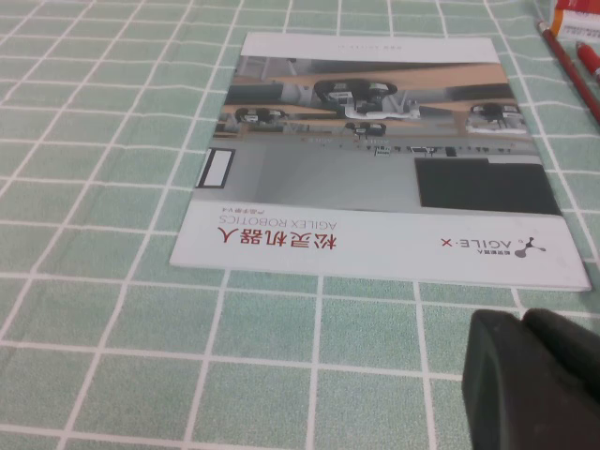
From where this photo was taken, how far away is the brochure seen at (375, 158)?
37.9 centimetres

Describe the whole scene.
A printed AgileX Robotics brochure lies upside down on a pale green surface with a grid of white lines. Some slim red and dark items and part of an orange-red and white object are at the top right. A black gripper part shows in the bottom right corner.

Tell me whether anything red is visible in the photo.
Yes, near the top right.

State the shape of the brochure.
Rectangular.

